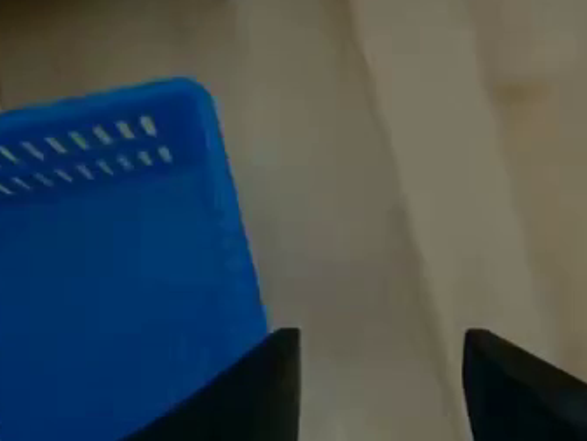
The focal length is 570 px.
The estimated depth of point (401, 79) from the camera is 0.227 m.
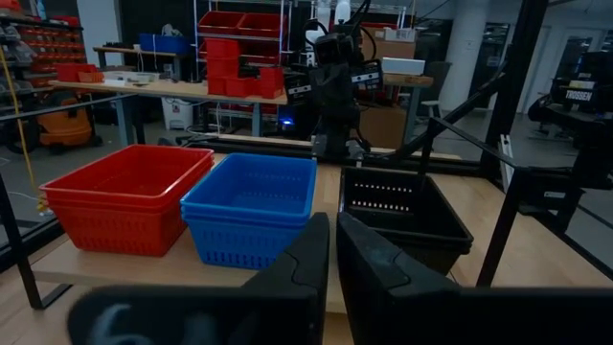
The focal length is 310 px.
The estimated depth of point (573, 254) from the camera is 0.448 m.
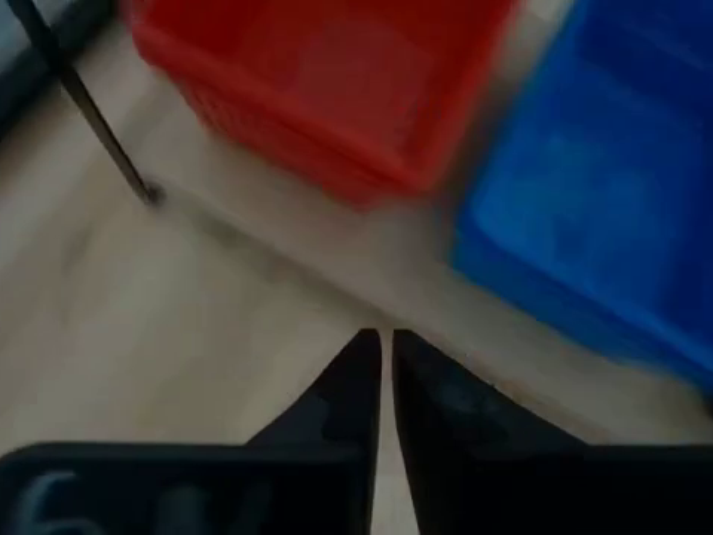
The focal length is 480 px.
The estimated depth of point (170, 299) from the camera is 0.240 m.
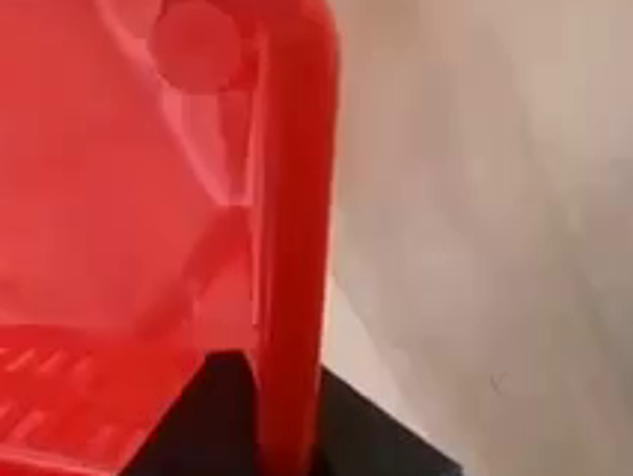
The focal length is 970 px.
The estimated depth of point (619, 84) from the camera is 0.173 m.
